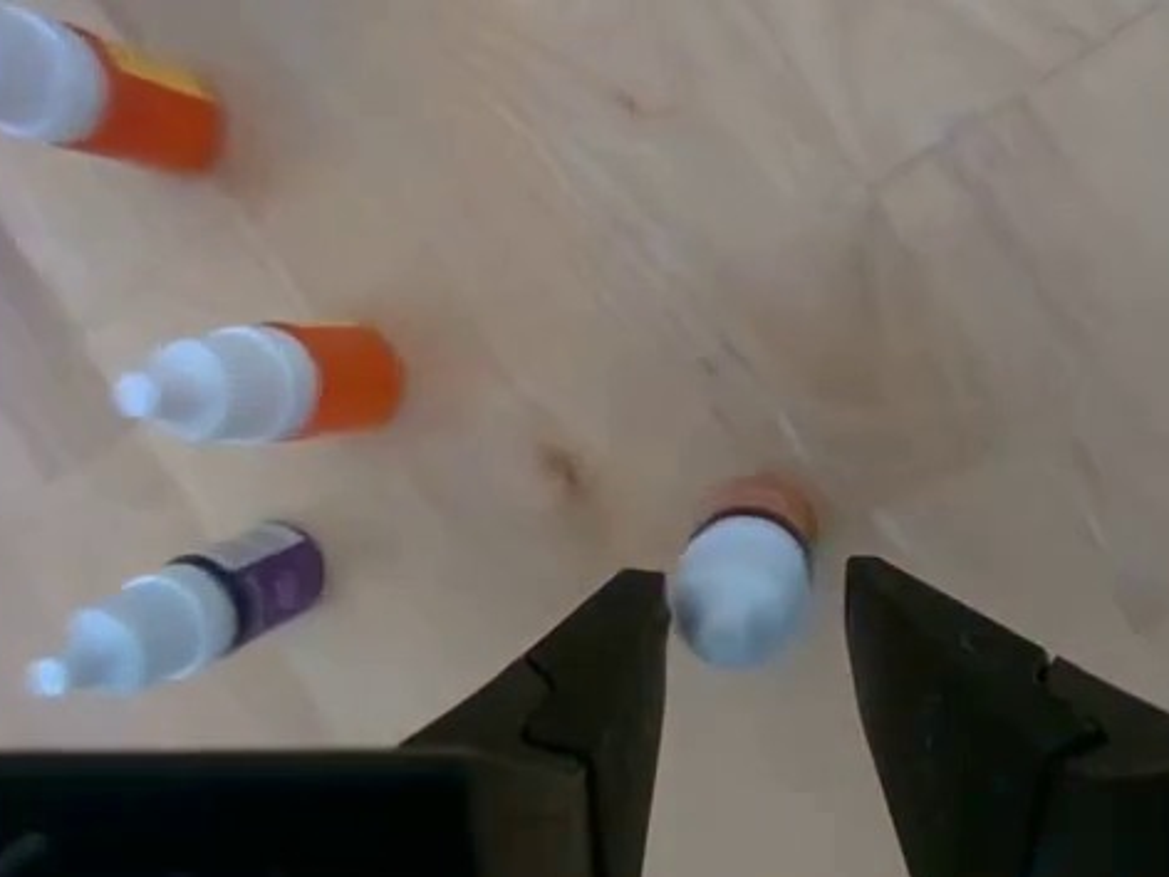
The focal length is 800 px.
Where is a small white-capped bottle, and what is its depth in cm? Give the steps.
Position in the image: (739, 585)
Endpoints: (689, 541), (807, 604)
Apparent size = √((807 - 689)² + (604 - 541)²) = 134 px
Physical size ≈ 1.8 cm
Distance = focal length · physical size / apparent size = 800 · 1.8 / 134 = 10.7 cm
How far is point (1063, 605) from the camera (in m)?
0.124
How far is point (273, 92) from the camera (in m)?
0.145
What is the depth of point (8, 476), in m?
0.169
